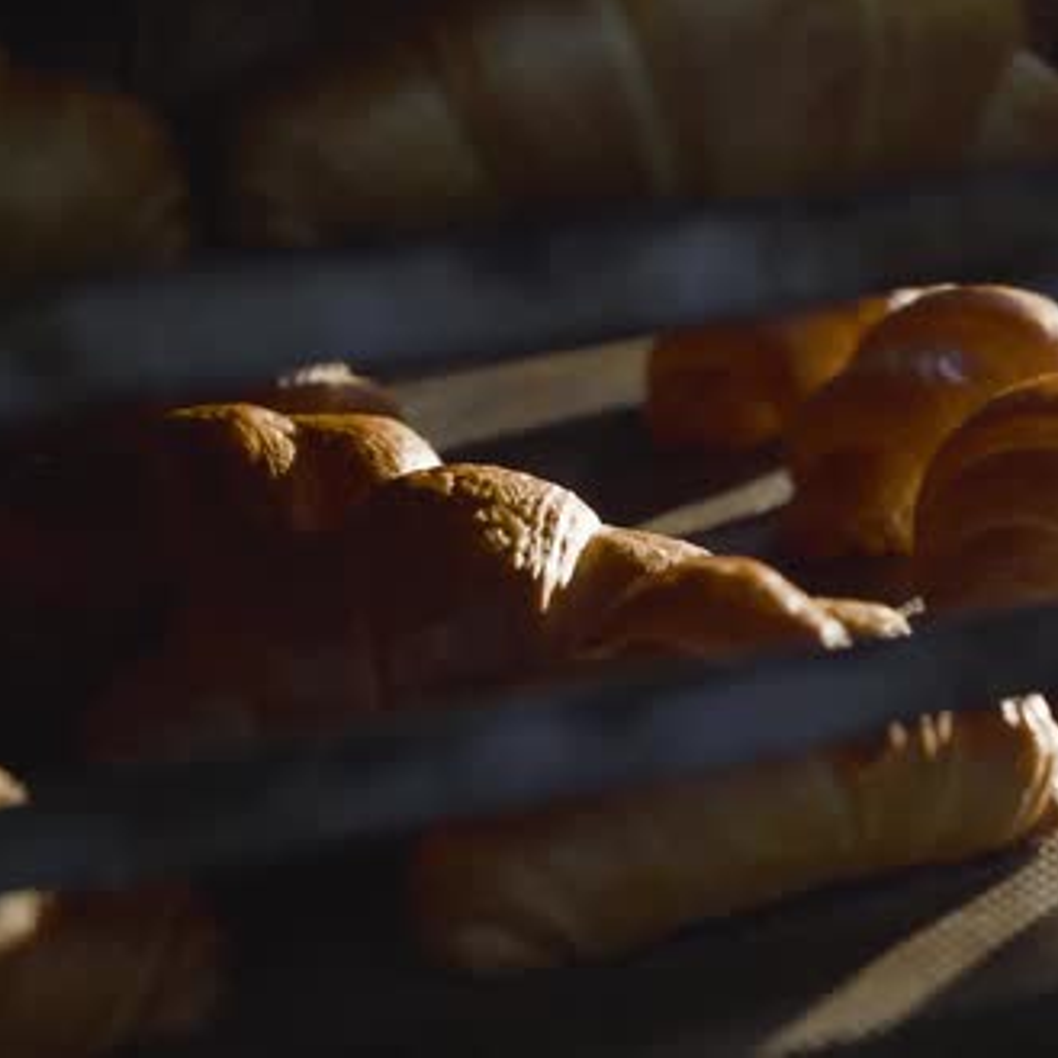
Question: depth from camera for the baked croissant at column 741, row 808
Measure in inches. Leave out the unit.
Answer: 23.7

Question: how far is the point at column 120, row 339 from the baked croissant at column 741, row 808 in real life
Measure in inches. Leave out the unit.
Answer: 7.3

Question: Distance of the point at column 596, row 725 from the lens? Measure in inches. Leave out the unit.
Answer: 19.8

